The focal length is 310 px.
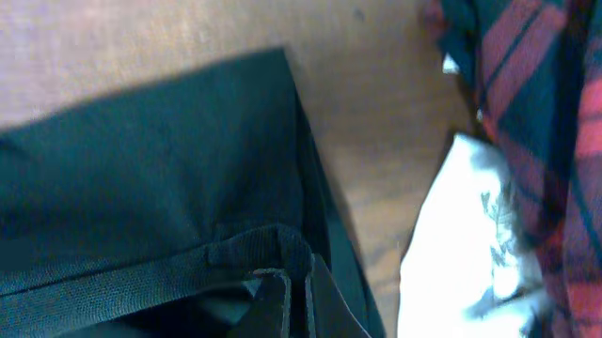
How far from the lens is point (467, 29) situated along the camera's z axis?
6.08 inches

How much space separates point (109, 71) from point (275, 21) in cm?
10.4

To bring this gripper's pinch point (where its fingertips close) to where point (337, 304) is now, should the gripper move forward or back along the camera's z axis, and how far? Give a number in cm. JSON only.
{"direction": "back", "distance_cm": 3.1}

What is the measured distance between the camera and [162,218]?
0.590 feet

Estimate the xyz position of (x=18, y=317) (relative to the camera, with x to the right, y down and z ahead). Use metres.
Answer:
(-0.147, 0.079, 0.160)

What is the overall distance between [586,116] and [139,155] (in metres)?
0.22

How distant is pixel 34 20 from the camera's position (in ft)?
0.60

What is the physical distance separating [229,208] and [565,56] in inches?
7.01

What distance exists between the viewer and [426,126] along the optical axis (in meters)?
0.18

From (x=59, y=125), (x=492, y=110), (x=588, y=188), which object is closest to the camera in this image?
(x=588, y=188)

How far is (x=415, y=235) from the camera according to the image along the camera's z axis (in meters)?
0.18

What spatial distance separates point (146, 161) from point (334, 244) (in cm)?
12.2

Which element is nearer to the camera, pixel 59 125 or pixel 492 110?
pixel 492 110

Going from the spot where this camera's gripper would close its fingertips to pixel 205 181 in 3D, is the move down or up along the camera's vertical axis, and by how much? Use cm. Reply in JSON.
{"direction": "up", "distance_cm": 2.6}

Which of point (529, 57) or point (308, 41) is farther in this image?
point (308, 41)

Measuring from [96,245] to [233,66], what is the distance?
5.16 inches

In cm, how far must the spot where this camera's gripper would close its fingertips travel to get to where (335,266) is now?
8.5

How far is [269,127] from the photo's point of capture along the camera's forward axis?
0.602 feet

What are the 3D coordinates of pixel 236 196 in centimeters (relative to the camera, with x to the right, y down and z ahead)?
(-3.6, 1.7, 18.1)

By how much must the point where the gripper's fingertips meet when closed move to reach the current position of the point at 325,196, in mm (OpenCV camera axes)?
(16, -18, 85)

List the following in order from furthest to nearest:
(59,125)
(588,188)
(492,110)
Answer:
(59,125) → (492,110) → (588,188)

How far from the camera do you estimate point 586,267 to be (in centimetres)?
12.1

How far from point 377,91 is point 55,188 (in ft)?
0.67

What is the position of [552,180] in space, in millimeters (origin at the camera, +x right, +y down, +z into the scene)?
(111, 6, 132)

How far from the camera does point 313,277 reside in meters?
0.07

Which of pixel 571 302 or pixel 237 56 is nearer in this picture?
pixel 571 302

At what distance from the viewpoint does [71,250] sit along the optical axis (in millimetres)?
171
